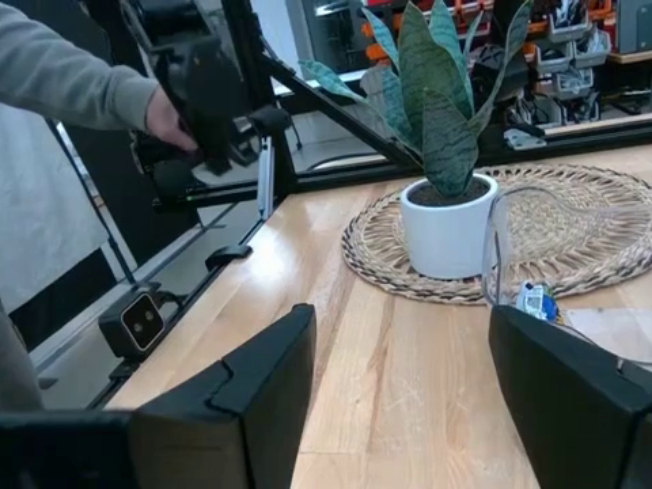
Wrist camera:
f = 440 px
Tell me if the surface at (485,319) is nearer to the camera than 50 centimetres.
Yes
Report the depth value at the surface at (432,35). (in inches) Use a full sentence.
The estimated depth of the surface at (432,35) from the camera is 14.0 inches.
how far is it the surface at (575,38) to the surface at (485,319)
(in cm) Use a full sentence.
The real-world distance between the surface at (575,38) and the surface at (485,319) is approximately 208.7 centimetres.
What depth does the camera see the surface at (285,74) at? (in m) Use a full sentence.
The surface at (285,74) is at a depth of 0.718 metres.
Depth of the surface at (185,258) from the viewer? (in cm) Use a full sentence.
The surface at (185,258) lies at roughly 296.8 centimetres from the camera.
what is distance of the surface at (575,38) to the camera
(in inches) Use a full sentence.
The camera is separated from the surface at (575,38) by 74.7 inches.
